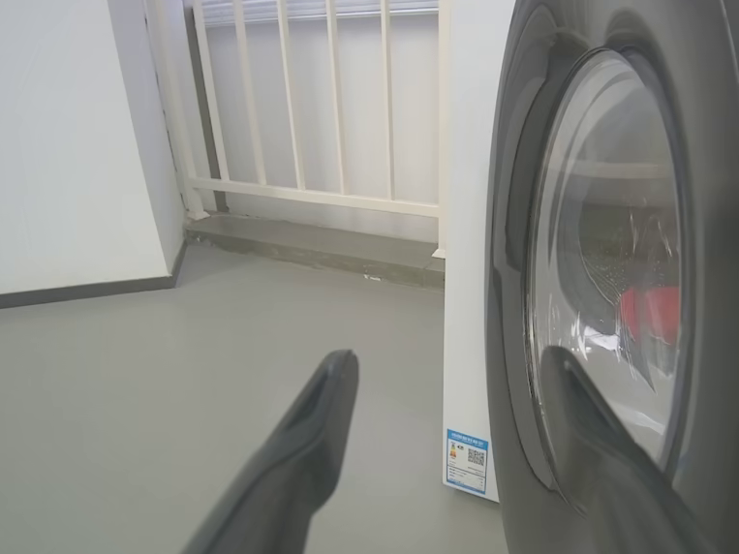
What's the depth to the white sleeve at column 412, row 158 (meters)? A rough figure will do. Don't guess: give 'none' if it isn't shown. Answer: none
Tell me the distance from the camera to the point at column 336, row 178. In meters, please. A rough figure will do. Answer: It's 1.7 m away.
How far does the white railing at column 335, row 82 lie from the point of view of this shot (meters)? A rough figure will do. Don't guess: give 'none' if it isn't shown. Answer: Approximately 1.6 m.
